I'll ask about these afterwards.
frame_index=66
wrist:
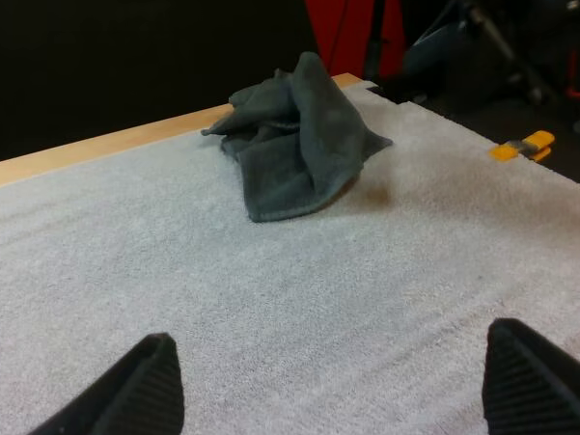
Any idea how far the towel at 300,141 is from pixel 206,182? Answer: 0.116 m
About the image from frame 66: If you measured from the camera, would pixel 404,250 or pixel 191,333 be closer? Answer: pixel 191,333
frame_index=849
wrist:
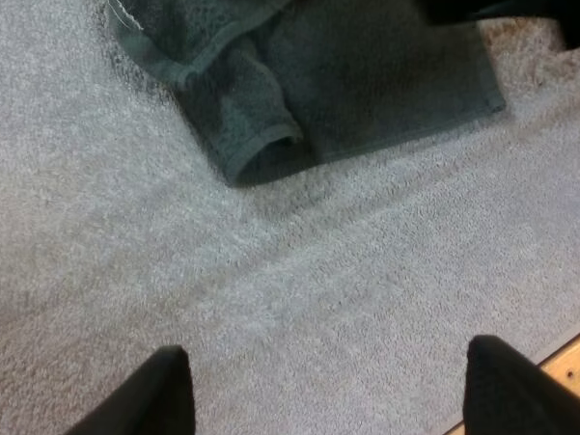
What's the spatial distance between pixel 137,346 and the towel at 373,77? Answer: 0.214 m
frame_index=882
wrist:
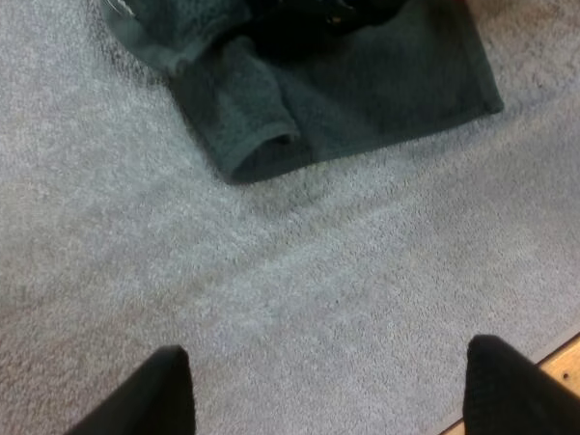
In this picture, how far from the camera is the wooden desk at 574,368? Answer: 0.371 m
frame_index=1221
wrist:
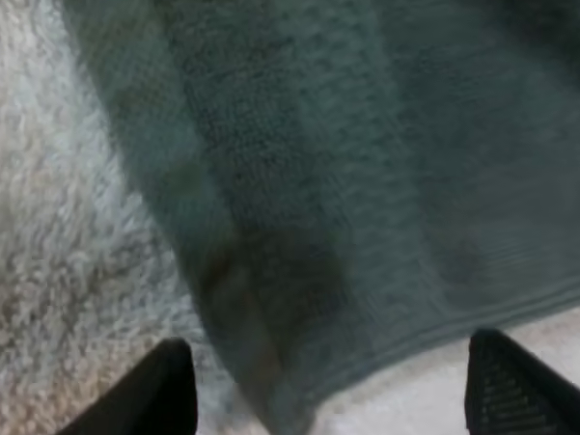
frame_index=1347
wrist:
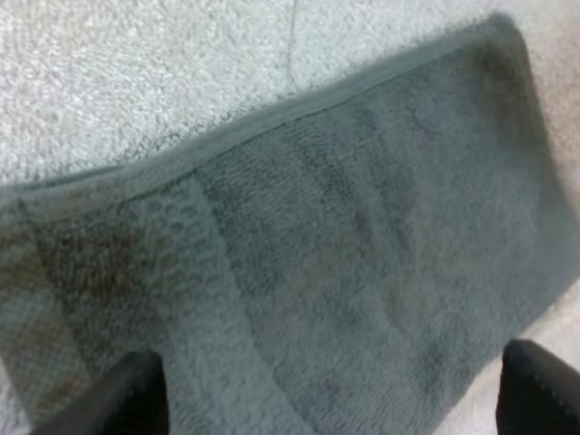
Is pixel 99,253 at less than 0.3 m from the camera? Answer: yes
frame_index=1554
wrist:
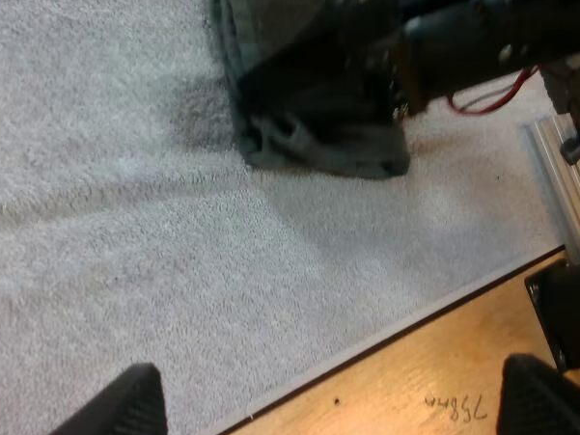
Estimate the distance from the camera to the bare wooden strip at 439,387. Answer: 0.425 m
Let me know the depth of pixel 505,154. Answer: 0.556 m
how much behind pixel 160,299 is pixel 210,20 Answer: 0.072 m
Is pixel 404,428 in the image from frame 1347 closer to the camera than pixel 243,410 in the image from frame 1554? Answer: yes
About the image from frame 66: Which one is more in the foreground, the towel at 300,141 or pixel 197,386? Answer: pixel 197,386
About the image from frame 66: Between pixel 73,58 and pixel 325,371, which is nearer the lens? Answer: pixel 325,371
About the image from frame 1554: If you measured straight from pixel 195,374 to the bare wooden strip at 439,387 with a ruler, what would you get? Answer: 0.193 m
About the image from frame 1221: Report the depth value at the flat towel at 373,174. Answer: 0.148 m
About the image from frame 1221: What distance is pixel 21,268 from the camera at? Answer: 0.118 m
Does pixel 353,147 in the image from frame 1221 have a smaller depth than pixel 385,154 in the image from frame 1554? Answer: yes
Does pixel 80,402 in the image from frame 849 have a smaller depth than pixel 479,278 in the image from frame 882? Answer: yes
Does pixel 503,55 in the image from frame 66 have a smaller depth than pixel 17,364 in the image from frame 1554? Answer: no
